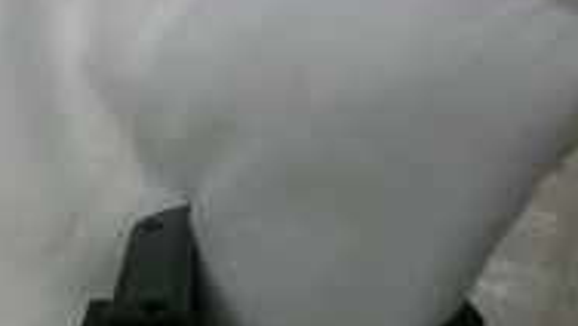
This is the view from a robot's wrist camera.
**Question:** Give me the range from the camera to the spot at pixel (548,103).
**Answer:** The distance between the lens and the spot at pixel (548,103) is 2.8 inches.

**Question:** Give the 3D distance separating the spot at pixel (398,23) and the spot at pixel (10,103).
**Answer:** distance from the spot at pixel (398,23) to the spot at pixel (10,103) is roughly 2.6 inches

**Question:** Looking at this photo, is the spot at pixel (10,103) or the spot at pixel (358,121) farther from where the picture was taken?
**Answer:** Of the spot at pixel (10,103) and the spot at pixel (358,121), the one with the larger depth is the spot at pixel (10,103).

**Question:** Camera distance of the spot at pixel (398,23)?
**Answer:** The estimated depth of the spot at pixel (398,23) from the camera is 3.1 inches.

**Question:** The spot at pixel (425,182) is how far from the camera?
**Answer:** Measured from the camera, the spot at pixel (425,182) is 2.9 inches away.

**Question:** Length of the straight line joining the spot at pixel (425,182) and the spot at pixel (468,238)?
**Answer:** The estimated distance from the spot at pixel (468,238) to the spot at pixel (425,182) is 0.3 inches.

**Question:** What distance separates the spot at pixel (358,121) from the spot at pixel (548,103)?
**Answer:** Going straight from the spot at pixel (358,121) to the spot at pixel (548,103) covers 0.8 inches.

